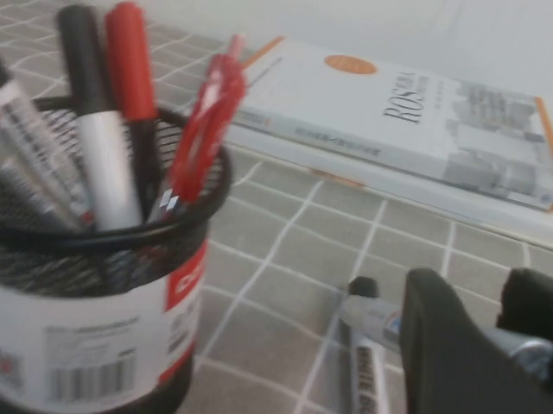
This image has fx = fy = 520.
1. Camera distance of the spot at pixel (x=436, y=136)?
38.3 centimeters from the camera.
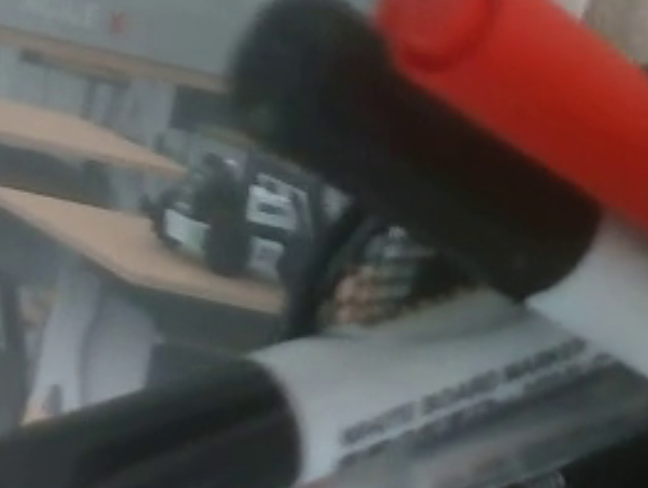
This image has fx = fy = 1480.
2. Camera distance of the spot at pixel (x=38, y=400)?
28.4 centimeters from the camera.
